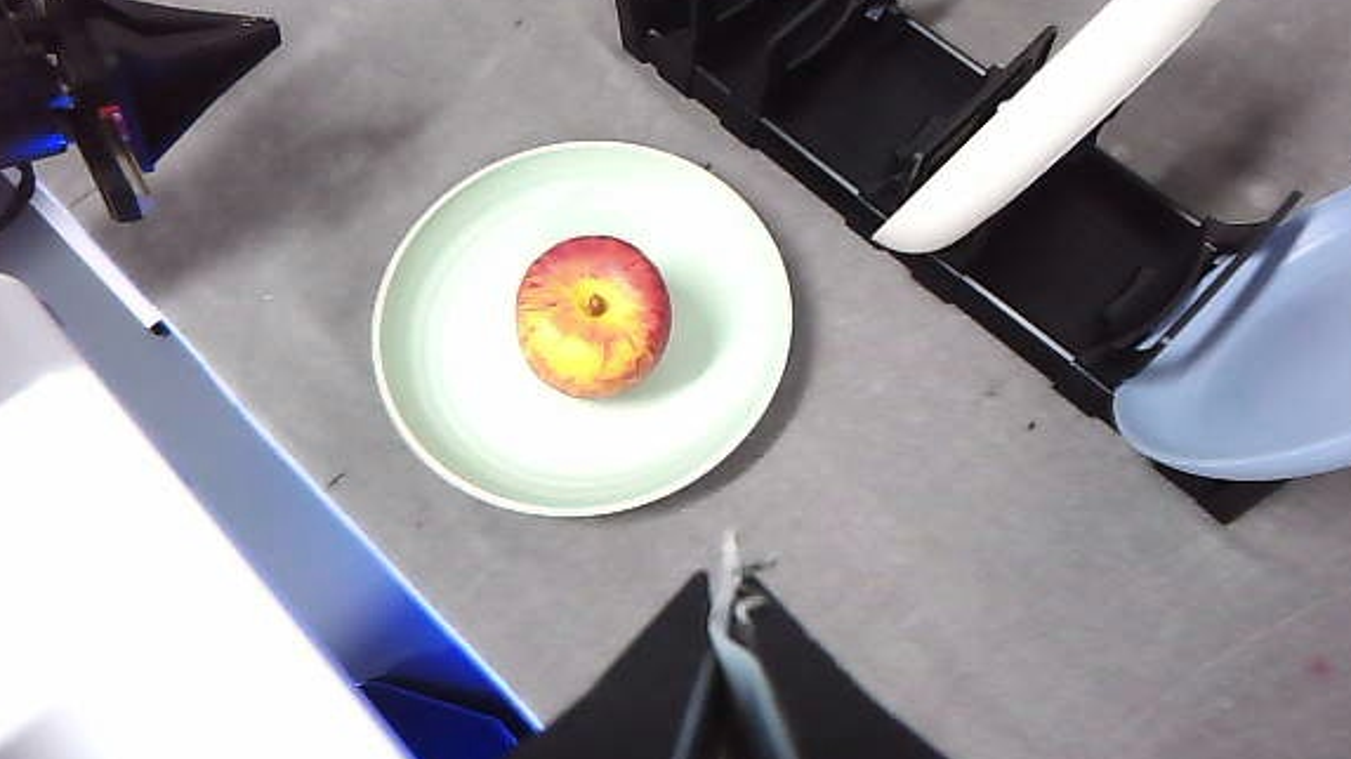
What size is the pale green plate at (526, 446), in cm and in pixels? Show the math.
Physical size ~ 19.8 cm
Edges: (373, 328), (791, 328)
Size in pixels = 791 - 373 = 418 px
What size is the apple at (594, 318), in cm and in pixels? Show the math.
Physical size ~ 7.2 cm
Edges: (594, 236), (594, 397)
Size in pixels = 397 - 236 = 161 px
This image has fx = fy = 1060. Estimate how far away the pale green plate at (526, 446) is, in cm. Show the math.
Depth = focal length * physical size / size in pixels = 1060 * 19.8 / 418 = 50.2 cm
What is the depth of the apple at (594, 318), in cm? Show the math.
Depth = focal length * physical size / size in pixels = 1060 * 7.2 / 161 = 47.4 cm
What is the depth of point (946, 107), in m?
0.567
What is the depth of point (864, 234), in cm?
54.5
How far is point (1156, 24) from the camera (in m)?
0.365
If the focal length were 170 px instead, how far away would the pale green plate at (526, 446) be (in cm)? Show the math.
Depth = focal length * physical size / size in pixels = 170 * 19.8 / 418 = 8.1 cm
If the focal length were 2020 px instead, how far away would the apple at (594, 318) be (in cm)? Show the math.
Depth = focal length * physical size / size in pixels = 2020 * 7.2 / 161 = 90.3 cm
